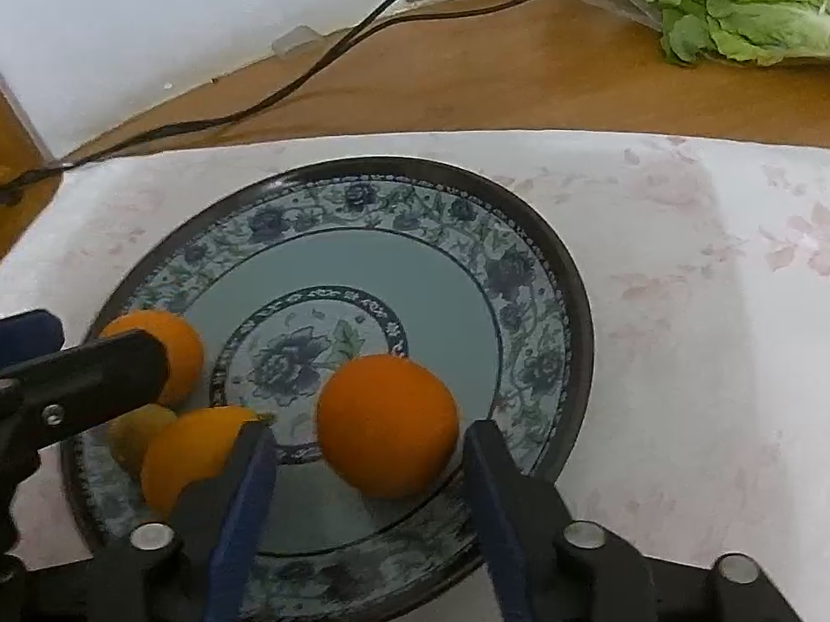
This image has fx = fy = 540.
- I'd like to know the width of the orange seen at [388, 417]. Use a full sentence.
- The width of the orange seen at [388, 417] is 3.3 cm.
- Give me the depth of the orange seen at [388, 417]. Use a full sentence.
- The z-distance from the camera to the orange seen at [388, 417] is 11.5 cm.
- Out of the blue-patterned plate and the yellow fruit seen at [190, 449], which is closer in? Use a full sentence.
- Of the blue-patterned plate and the yellow fruit seen at [190, 449], the one in front from the camera's view is the yellow fruit.
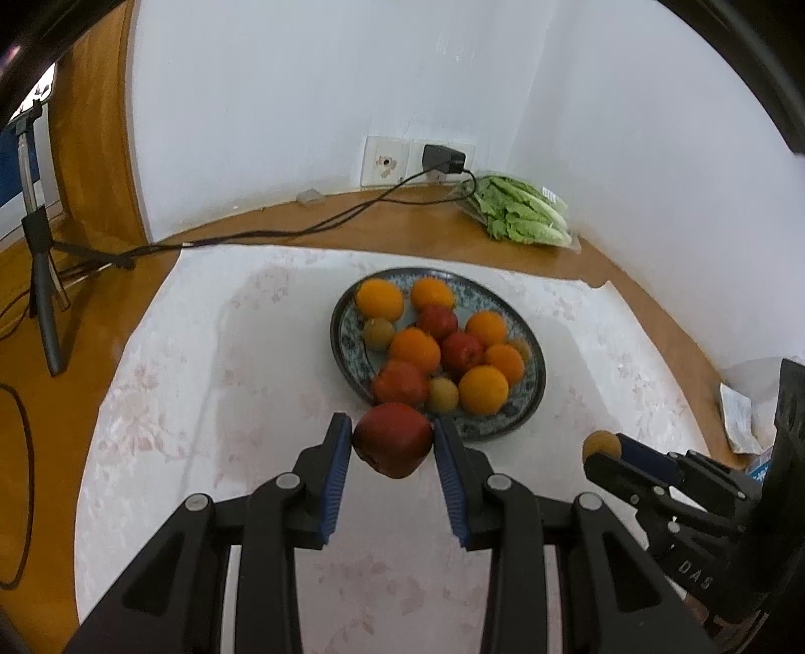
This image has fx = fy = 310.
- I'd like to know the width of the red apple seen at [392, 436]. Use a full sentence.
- The width of the red apple seen at [392, 436] is 2.8 cm.
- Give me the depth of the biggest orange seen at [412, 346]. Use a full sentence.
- The z-distance from the camera to the biggest orange seen at [412, 346] is 20.1 cm.
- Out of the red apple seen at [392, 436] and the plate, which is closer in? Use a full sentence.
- Of the red apple seen at [392, 436] and the plate, the one in front from the camera's view is the red apple.
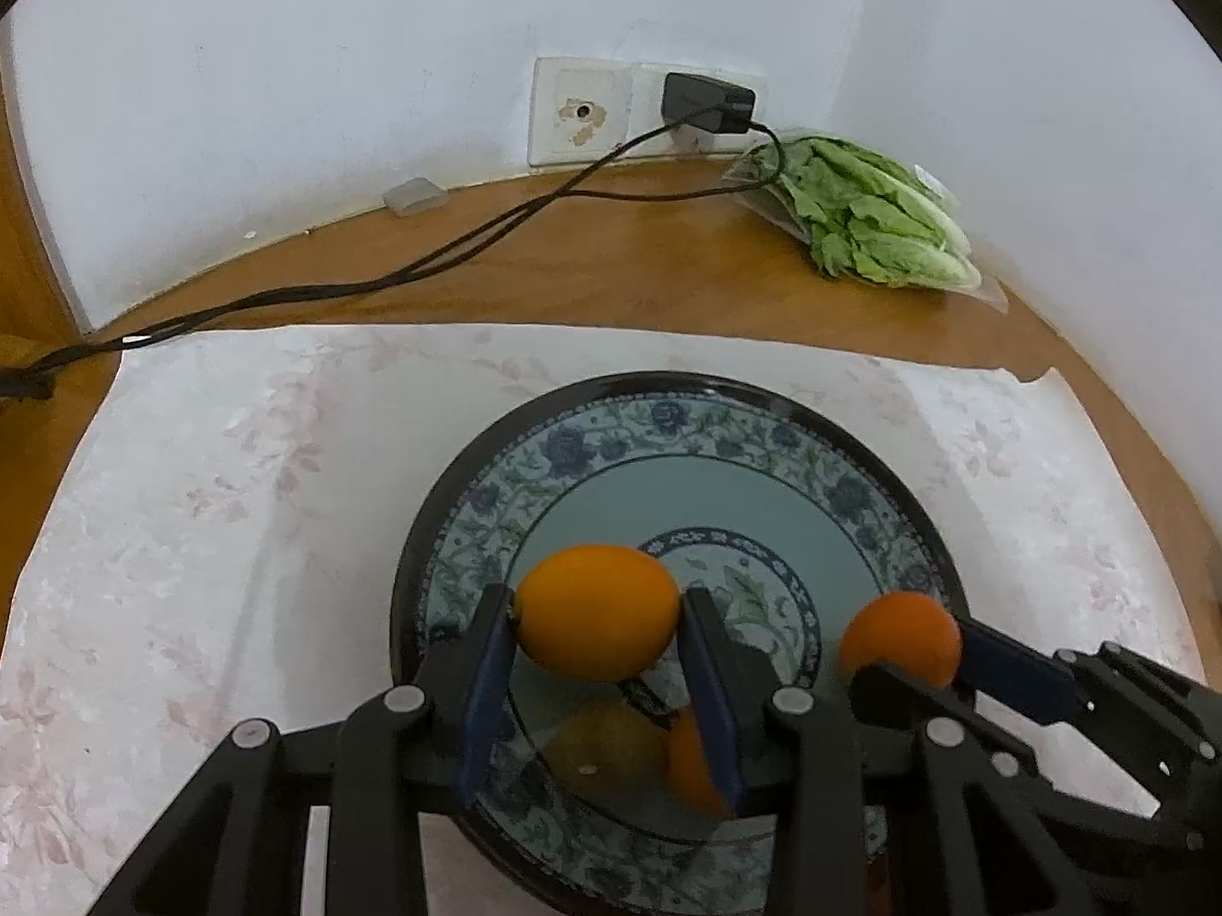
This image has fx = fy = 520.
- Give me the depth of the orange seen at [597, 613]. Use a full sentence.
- The z-distance from the camera to the orange seen at [597, 613] is 10.4 cm.
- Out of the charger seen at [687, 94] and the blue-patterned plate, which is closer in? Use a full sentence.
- Of the charger seen at [687, 94] and the blue-patterned plate, the one in front from the camera's view is the blue-patterned plate.
